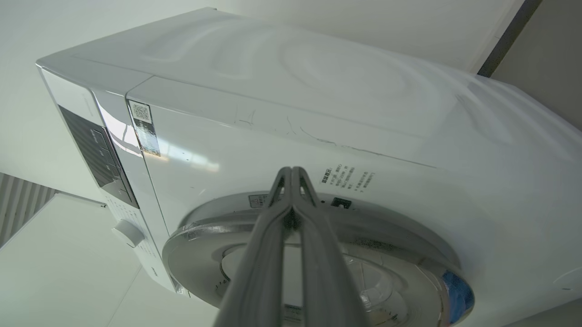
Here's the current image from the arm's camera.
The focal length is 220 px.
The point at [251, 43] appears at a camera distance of 38.3 centimeters.
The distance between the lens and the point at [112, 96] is 20.1 centimeters.
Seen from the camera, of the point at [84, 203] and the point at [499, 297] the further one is the point at [84, 203].
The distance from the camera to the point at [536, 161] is 26.9 centimeters.
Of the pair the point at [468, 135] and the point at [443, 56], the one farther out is the point at [443, 56].
